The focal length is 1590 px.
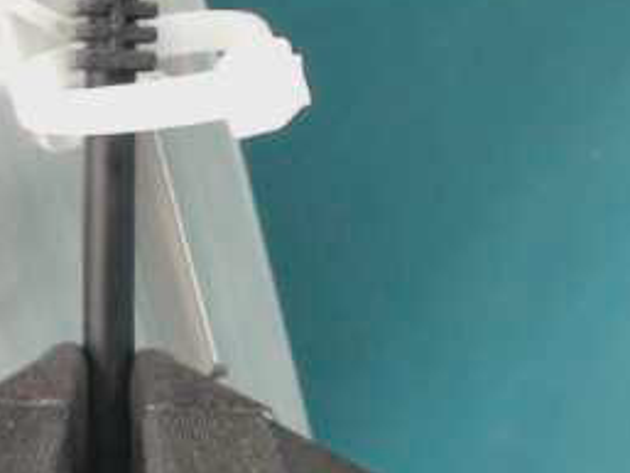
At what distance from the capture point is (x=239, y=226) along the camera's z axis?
209 millimetres

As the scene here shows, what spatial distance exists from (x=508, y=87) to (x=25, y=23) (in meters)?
0.09

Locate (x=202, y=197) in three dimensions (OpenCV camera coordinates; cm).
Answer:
(-1.4, -0.5, 20.5)

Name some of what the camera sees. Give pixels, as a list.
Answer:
- thin black USB cable (113, 224)

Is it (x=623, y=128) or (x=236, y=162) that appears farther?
(x=623, y=128)

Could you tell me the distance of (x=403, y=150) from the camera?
24.6 centimetres

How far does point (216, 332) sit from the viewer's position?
210 millimetres

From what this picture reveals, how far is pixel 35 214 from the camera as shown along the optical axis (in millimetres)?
194

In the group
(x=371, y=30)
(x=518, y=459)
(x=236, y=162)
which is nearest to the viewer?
(x=236, y=162)

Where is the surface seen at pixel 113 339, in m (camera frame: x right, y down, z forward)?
(-0.020, 0.010, 0.157)

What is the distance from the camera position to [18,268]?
0.642ft

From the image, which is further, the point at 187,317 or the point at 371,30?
the point at 371,30

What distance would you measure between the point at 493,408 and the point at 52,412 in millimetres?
144

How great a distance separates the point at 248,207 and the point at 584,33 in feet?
0.24

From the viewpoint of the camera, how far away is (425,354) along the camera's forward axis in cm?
25.6

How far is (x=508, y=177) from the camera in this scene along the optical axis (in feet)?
0.84

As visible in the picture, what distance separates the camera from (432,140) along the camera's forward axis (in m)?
0.25

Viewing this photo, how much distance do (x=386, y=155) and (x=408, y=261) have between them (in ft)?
0.06
